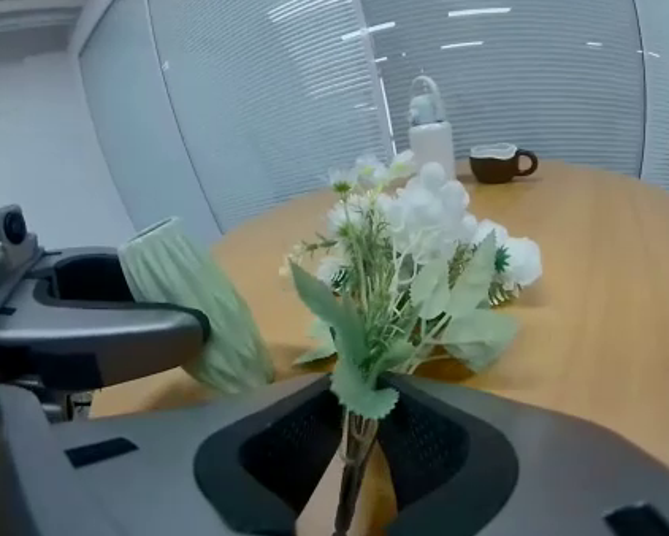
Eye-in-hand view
### Can you tell how far the surface at column 371, row 149 is from the camera?
I'd estimate 85.5 cm.

### What is the distance between the surface at column 371, row 149 and the surface at column 249, row 75, measured point to point?
About 62.1 cm, straight-line.

### Along the viewing direction, how far away is the surface at column 184, row 107?
The surface at column 184, row 107 sits about 99.8 cm away.

### Is the surface at column 449, row 154 out past 50 cm from the camera?
No.

### dist the surface at column 179, row 186 to the surface at column 184, row 107?
Around 47.3 cm, point to point.

